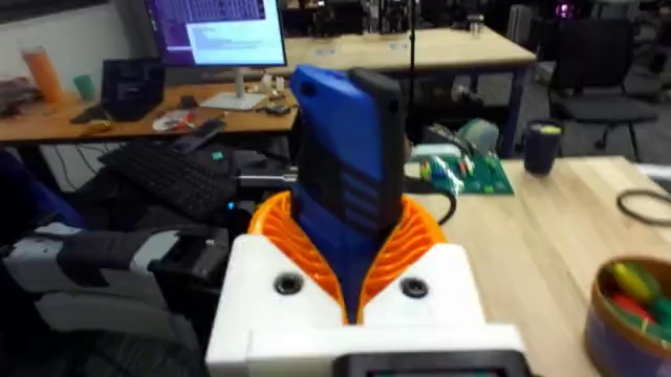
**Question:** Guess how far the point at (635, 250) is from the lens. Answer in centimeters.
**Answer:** 61.3 centimeters

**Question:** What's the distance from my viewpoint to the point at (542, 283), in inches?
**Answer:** 22.4 inches

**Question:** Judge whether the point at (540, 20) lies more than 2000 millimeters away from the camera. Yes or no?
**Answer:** yes

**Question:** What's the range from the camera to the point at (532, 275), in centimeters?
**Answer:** 58.1 centimeters

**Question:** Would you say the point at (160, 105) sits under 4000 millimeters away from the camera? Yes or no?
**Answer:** yes

